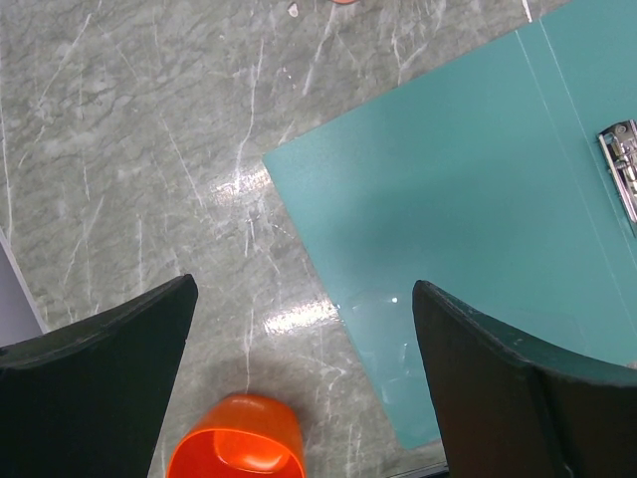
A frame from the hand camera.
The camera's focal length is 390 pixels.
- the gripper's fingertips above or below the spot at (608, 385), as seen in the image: above
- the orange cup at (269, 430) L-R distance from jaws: 3 cm to the left
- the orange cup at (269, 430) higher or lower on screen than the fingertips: lower
